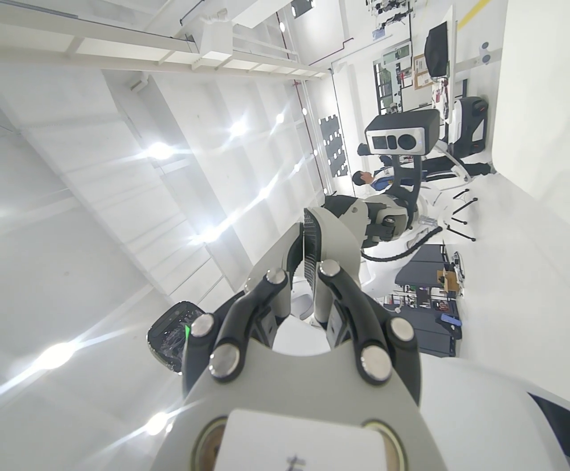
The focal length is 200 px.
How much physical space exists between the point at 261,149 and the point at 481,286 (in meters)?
5.051

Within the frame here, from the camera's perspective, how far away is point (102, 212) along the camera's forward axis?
244.1 cm

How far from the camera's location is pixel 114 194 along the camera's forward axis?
2562mm

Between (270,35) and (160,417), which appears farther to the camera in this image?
(270,35)

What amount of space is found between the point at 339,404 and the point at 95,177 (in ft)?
11.411

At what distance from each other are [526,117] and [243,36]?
5.821 metres

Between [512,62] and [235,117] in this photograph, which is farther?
[235,117]

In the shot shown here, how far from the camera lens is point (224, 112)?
13.870ft

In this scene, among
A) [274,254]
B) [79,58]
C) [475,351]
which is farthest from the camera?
[475,351]

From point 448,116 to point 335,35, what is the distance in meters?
5.718

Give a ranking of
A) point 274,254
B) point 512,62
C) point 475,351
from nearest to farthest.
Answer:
point 274,254 → point 512,62 → point 475,351

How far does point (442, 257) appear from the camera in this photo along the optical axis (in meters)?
3.982

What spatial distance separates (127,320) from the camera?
2861 mm

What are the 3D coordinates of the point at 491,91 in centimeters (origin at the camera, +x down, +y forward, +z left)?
(-119.0, 183.5, -174.9)

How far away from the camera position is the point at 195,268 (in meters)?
3.566

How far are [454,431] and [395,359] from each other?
1.280 ft

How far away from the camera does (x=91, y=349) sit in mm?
2445

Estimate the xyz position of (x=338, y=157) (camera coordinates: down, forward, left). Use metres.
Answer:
(-2.196, 6.972, -1.288)

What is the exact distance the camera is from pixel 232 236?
4329 mm

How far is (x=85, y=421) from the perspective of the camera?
2.306m

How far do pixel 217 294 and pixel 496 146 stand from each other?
4401 millimetres

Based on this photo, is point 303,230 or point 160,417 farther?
point 160,417

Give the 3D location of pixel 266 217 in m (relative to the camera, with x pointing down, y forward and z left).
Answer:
(-0.063, 5.245, 0.943)
